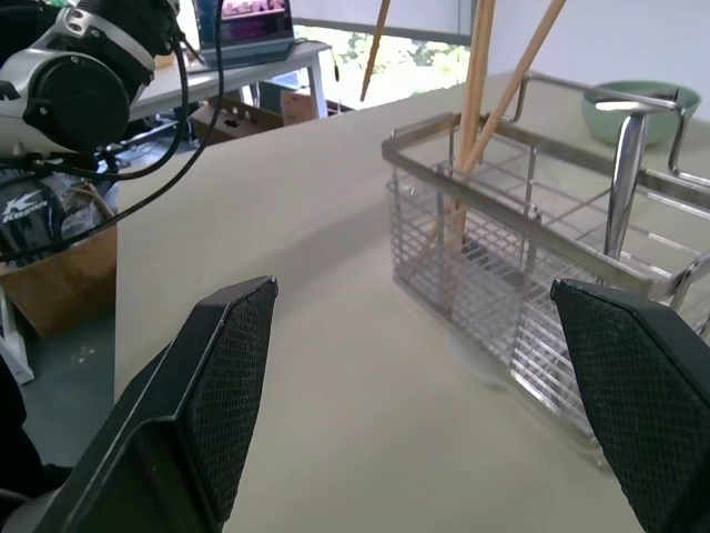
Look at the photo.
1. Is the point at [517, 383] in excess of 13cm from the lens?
Yes.
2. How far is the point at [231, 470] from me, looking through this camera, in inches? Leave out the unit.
2.8
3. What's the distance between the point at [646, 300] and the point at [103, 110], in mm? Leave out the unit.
318
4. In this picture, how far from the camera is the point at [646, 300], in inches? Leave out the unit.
3.1
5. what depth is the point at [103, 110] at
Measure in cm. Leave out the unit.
28.6
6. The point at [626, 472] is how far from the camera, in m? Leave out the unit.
0.072
